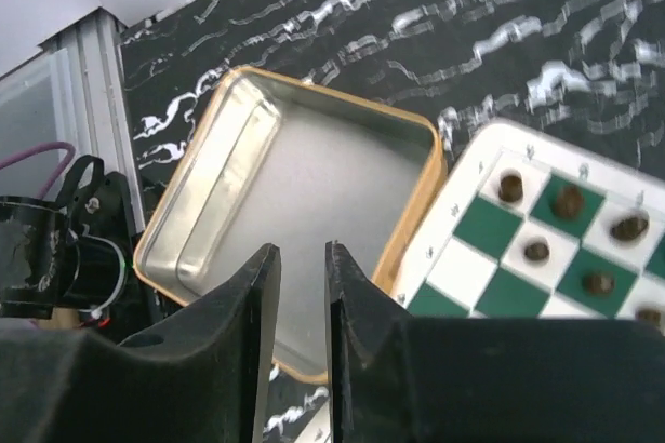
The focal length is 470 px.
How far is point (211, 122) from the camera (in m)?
0.376
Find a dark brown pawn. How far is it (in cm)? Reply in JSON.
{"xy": [570, 199], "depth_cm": 30.7}
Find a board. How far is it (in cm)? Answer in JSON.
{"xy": [467, 277], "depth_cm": 32.1}
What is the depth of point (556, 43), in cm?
34.5
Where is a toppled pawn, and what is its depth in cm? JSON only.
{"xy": [598, 282], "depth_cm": 28.6}
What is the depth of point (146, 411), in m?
0.045
